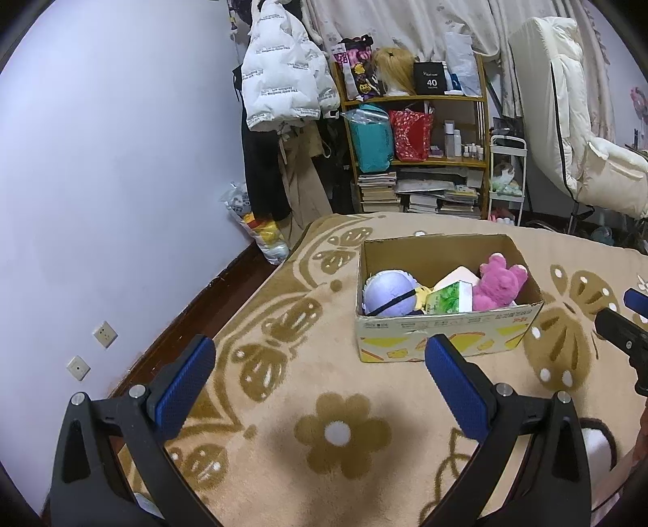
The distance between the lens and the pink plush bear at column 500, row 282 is 24.9 centimetres.
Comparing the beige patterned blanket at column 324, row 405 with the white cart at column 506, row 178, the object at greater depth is the white cart.
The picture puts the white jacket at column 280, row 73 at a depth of 72.7 centimetres.
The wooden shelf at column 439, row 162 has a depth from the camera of 102.5 centimetres.
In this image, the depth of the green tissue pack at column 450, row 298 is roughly 27.5 centimetres.
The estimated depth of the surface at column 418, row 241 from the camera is 35.2 centimetres.
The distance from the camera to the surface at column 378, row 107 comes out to 97.7 centimetres.
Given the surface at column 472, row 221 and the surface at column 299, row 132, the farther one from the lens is the surface at column 299, row 132.
